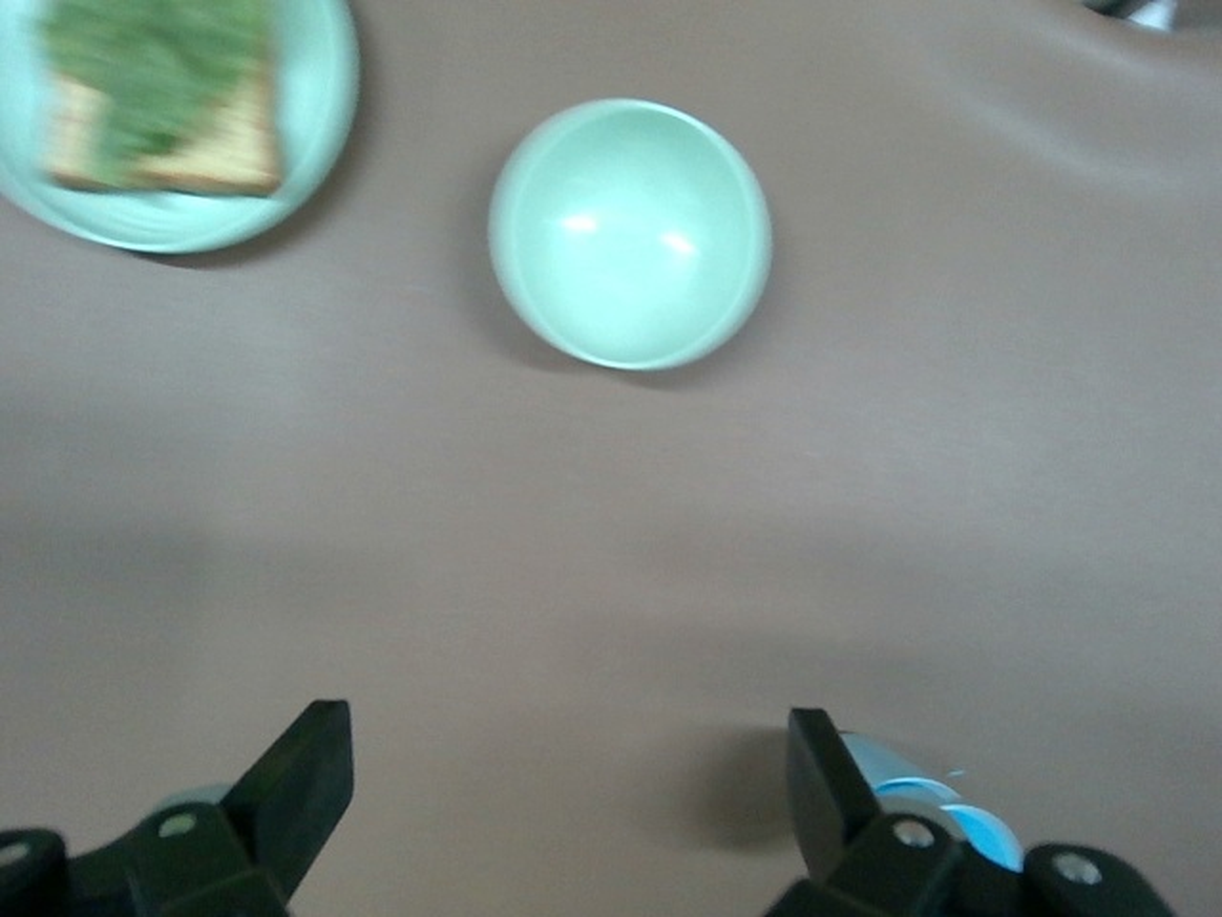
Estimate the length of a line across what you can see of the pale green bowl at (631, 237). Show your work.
Physical size ≈ 13.3 cm
Edges: (588, 359), (672, 109)
Size in pixels = √((672 - 588)² + (359 - 109)²) = 264 px
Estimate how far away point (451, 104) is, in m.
0.414
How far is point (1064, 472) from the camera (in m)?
0.459
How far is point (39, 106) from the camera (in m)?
0.382
